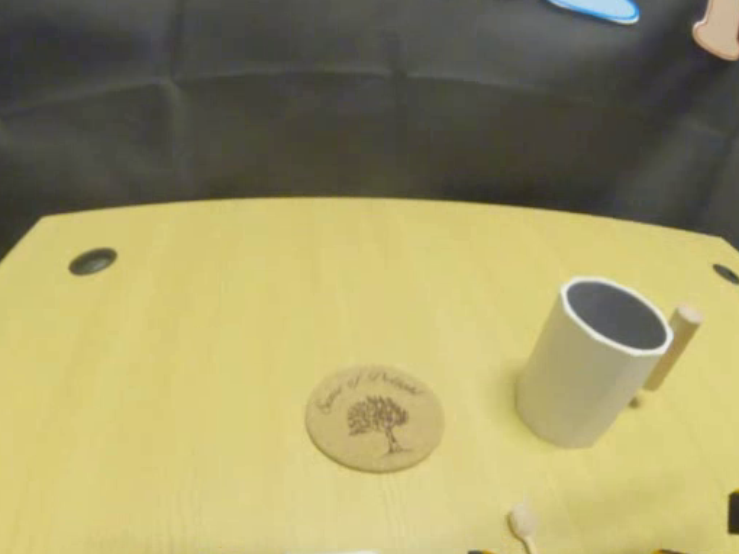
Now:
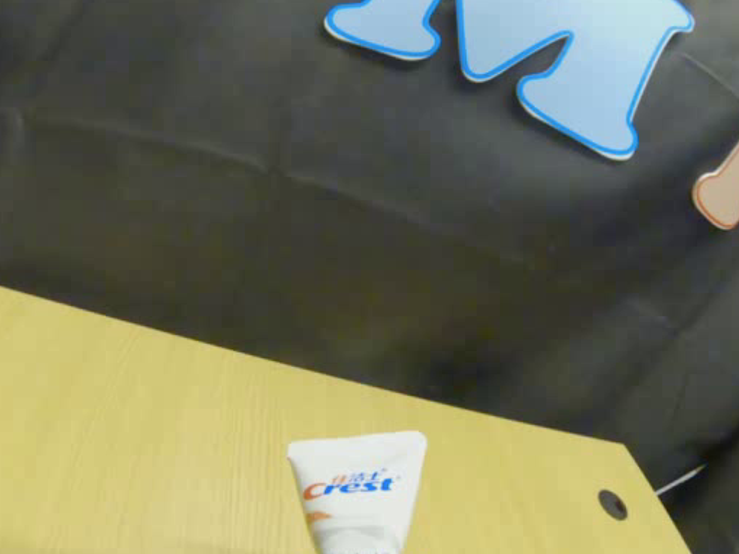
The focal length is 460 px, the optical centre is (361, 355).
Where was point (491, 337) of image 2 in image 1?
[591, 163]
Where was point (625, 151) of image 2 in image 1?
[632, 17]
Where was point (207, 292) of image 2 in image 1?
[379, 169]
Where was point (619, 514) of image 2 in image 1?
[735, 280]
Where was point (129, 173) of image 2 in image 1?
[291, 99]
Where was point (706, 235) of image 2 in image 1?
[720, 66]
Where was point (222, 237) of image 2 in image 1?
[378, 127]
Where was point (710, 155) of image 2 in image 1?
[693, 10]
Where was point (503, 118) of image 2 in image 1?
[540, 11]
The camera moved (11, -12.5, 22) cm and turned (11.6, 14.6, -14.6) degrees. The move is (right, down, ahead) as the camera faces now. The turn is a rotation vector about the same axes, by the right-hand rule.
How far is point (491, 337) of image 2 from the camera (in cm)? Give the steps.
Same point in image 1: (591, 163)
Lens distortion: too large to triangulate
Depth by eye ~ 66.6 cm
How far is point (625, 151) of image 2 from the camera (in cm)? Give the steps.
Same point in image 1: (632, 17)
Lens distortion: too large to triangulate
Depth by eye ~ 51.3 cm
